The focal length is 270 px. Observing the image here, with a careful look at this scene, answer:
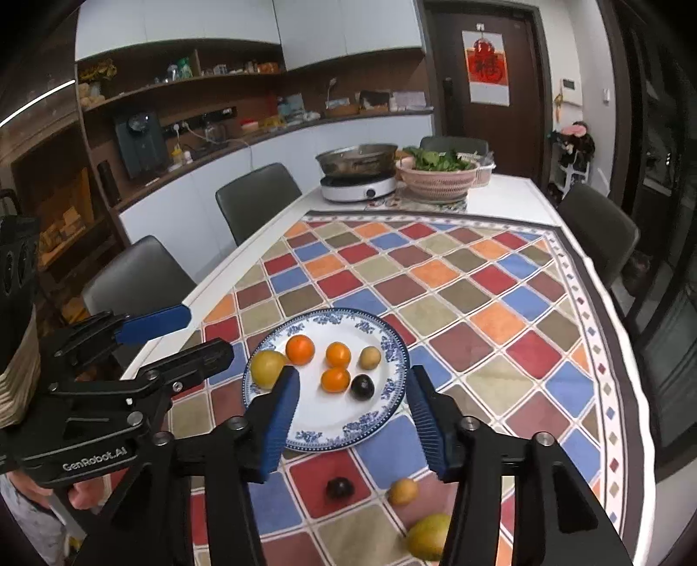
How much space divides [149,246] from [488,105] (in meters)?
2.389

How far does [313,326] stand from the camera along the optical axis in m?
0.395

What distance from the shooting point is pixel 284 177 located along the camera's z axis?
3.255 feet

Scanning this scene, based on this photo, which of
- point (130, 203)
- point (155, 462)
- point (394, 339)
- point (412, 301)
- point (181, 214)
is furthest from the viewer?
point (181, 214)

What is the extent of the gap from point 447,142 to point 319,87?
4.488ft

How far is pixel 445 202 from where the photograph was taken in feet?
2.280

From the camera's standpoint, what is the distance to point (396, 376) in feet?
0.997

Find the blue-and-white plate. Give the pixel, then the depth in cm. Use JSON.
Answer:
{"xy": [394, 348], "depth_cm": 33.6}

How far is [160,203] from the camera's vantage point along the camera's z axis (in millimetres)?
824

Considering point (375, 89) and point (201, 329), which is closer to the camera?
point (201, 329)

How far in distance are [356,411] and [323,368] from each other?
78 millimetres

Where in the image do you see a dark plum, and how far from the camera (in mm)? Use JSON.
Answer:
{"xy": [361, 387], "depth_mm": 289}

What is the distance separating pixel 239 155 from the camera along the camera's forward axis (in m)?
1.163

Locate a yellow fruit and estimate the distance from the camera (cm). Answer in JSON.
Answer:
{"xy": [267, 369], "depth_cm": 30.3}

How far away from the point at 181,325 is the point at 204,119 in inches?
69.58

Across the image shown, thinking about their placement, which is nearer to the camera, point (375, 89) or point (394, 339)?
point (394, 339)

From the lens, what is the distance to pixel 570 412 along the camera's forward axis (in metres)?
0.223

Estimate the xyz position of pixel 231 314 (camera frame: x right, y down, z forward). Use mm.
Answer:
(-224, 26, 461)

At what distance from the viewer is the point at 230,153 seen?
110.4 cm

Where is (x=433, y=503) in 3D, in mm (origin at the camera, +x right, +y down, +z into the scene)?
(77, 194, 195)

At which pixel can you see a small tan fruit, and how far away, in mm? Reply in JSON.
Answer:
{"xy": [369, 357], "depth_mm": 319}

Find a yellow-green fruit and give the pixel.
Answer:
(429, 541)
